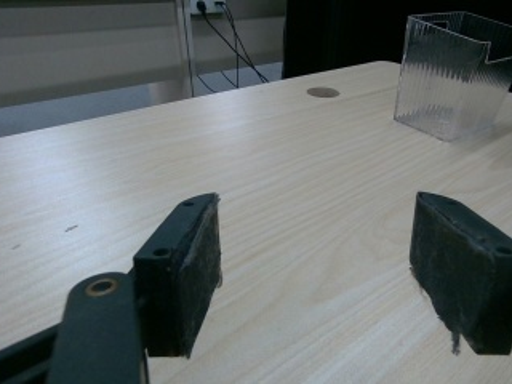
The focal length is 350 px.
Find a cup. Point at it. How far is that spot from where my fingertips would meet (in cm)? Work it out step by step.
Where the fingertips would meet: pixel (319, 215), depth ≈ 11.4 cm
Cup: pixel (464, 52), depth ≈ 32.9 cm
Ahead = object depth - fingertip depth = 32.9 - 11.4 = 21.5 cm
Right of the fingertips ≈ 15.8 cm
Down from the fingertips ≈ -14.1 cm
Distance = √(ahead² + right² + down²) = √(21.5² + 15.8² + (-14.1)²) = 30.2 cm
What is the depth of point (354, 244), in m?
0.240
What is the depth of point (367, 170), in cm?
32.3
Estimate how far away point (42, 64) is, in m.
1.245
